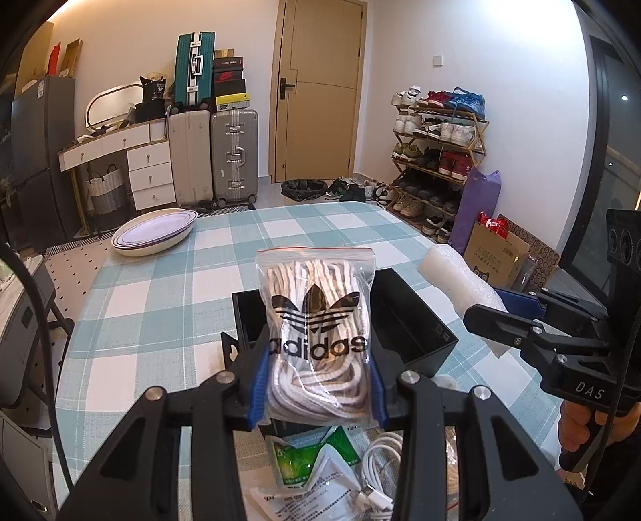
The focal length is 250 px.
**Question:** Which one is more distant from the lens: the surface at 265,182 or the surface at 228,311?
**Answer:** It would be the surface at 265,182.

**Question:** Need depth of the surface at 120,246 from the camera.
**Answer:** It's about 34.2 centimetres away.

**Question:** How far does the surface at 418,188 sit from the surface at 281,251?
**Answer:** They're about 168.1 centimetres apart.

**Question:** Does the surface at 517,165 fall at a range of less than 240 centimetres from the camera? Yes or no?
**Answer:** yes

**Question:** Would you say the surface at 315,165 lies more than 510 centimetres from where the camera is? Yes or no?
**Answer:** no

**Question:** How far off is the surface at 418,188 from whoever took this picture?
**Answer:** 157.6 centimetres or so.

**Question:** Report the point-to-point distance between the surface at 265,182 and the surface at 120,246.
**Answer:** It comes to 208.7 centimetres.

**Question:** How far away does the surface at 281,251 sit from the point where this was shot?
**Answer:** It's 15.7 centimetres away.

